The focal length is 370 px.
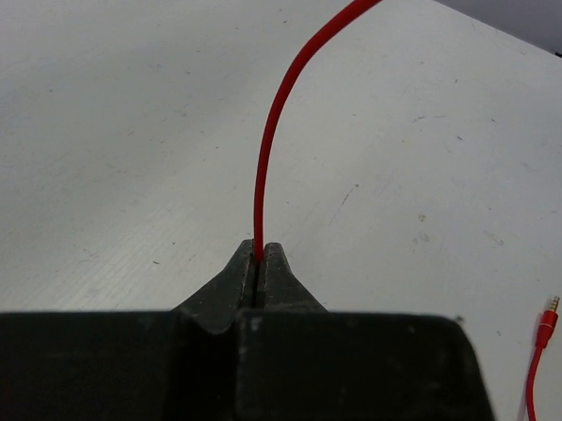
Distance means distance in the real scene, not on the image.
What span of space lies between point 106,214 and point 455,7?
52.2cm

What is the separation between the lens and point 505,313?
221mm

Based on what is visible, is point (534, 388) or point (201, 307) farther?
point (534, 388)

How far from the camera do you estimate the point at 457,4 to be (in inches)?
19.45

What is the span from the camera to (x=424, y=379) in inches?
1.23

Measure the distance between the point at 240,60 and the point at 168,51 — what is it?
59 millimetres

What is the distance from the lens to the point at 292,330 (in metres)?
0.034

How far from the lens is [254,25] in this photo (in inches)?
13.59

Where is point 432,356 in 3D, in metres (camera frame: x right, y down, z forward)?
(0.013, 0.013, 0.032)

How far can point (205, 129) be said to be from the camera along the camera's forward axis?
0.259 m

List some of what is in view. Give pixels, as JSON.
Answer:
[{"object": "thin red audio cable", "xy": [269, 140]}]

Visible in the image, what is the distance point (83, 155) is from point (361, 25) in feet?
0.992

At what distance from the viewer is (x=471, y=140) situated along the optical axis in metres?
0.308

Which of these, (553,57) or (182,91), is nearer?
(182,91)

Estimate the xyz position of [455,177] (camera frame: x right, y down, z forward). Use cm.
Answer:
(13.1, -2.5, 27.8)

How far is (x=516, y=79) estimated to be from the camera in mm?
377

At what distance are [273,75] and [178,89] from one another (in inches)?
3.14

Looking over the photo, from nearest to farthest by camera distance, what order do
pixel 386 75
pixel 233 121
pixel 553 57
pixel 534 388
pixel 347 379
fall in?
pixel 347 379 < pixel 534 388 < pixel 233 121 < pixel 386 75 < pixel 553 57
